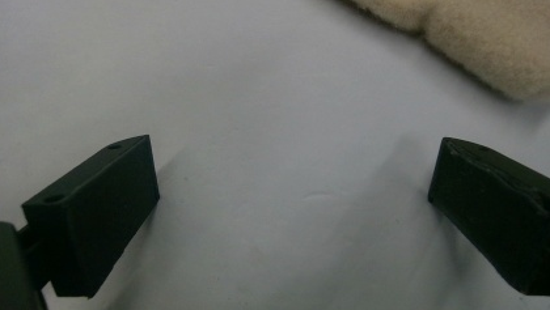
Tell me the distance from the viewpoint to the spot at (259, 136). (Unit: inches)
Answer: around 4.2 inches
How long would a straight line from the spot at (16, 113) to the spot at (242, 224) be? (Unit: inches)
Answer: around 3.8 inches
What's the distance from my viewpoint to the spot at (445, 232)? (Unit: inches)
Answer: around 3.7 inches
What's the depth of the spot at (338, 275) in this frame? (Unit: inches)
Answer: around 3.4 inches
